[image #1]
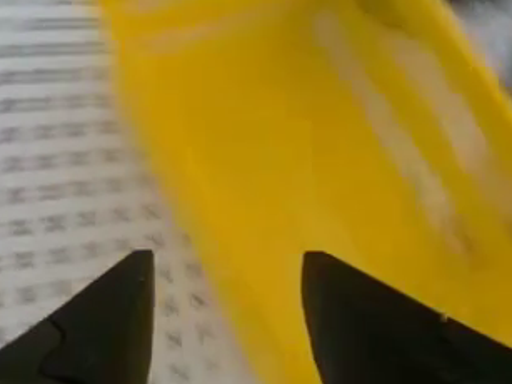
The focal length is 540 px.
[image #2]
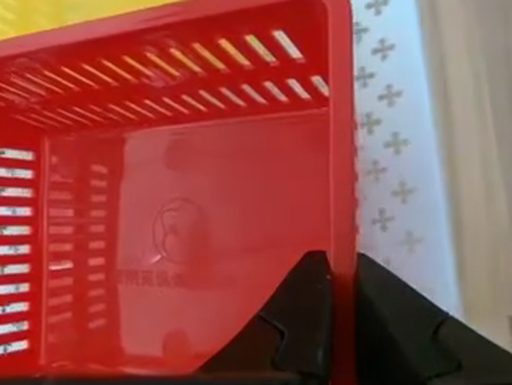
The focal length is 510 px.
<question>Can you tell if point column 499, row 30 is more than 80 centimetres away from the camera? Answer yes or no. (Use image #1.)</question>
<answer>No.</answer>
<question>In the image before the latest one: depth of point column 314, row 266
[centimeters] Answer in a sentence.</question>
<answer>Point column 314, row 266 has a depth from the camera of 10.3 centimetres.</answer>
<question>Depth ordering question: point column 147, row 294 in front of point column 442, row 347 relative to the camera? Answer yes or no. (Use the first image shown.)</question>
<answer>No.</answer>
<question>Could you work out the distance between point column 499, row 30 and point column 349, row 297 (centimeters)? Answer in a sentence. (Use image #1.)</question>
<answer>Taking depth into account, point column 499, row 30 and point column 349, row 297 are 48.3 centimetres apart.</answer>
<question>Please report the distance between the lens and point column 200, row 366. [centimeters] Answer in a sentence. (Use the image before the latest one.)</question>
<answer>The camera's distance to point column 200, row 366 comes out to 21.7 centimetres.</answer>
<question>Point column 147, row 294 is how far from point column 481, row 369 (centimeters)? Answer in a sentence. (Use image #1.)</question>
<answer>distance from point column 481, row 369 to point column 147, row 294 is roughly 5.2 centimetres</answer>
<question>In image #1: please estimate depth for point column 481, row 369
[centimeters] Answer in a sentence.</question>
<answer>Along the camera's viewing axis, point column 481, row 369 is 6.5 centimetres out.</answer>
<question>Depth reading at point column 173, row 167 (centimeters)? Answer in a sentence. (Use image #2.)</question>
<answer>The range from the camera to point column 173, row 167 is 17.2 centimetres.</answer>
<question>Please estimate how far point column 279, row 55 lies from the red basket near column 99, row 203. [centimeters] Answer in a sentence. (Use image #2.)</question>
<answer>Point column 279, row 55 and the red basket near column 99, row 203 are 9.2 centimetres apart.</answer>
